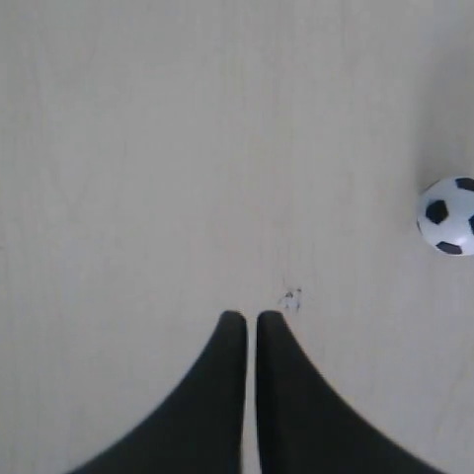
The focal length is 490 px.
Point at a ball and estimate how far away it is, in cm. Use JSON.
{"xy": [459, 215], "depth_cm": 19.8}
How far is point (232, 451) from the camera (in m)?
0.063
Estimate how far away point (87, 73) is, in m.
0.217
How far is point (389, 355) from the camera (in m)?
0.237
